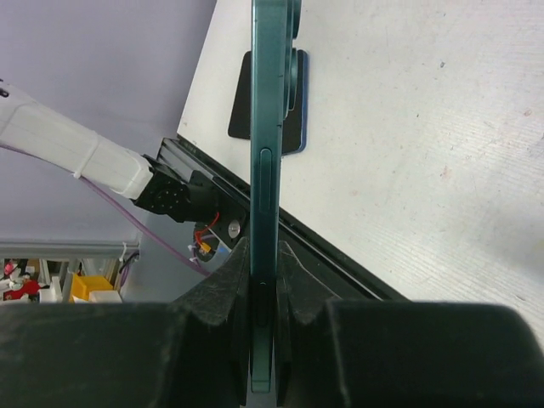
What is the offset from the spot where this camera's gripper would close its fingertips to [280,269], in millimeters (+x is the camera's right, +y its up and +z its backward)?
(6, -2, 46)

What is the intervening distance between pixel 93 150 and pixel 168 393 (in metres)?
0.46

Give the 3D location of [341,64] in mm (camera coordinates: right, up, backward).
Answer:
(90, 175, -421)

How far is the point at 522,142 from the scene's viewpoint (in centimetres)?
27.0

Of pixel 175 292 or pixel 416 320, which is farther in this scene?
pixel 175 292

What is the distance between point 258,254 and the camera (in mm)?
99

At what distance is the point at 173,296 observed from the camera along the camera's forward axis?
67.8cm

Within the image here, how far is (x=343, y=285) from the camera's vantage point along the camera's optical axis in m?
0.39

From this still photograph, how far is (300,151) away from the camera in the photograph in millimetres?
457

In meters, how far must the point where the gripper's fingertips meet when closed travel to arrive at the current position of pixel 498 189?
0.24

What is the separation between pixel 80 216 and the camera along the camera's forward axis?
29.32 inches

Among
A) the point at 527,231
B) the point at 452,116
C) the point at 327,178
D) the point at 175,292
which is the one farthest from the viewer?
the point at 175,292

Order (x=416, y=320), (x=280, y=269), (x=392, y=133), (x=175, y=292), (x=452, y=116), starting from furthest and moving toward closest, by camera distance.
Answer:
(x=175, y=292) > (x=392, y=133) > (x=452, y=116) > (x=280, y=269) > (x=416, y=320)

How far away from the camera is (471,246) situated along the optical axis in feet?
0.95

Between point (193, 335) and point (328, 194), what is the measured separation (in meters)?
0.39

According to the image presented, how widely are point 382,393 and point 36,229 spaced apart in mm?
842

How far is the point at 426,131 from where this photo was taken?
0.33m

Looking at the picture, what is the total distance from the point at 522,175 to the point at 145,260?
75.3 cm

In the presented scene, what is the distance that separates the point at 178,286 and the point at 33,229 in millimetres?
334

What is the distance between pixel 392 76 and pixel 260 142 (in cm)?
33.4

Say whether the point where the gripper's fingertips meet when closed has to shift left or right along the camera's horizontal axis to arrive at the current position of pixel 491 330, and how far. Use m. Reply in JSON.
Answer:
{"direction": "right", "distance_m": 0.025}

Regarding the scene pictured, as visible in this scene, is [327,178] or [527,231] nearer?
[527,231]

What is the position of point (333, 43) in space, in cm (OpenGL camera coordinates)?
(8.3, 20.8, -43.4)

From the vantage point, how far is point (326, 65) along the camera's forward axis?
1.441ft

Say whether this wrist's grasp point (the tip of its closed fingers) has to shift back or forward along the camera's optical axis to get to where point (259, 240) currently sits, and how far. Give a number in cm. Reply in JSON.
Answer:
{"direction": "back", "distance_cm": 5.2}

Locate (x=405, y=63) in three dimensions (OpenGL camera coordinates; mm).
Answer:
(144, 150, -356)

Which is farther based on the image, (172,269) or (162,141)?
(162,141)
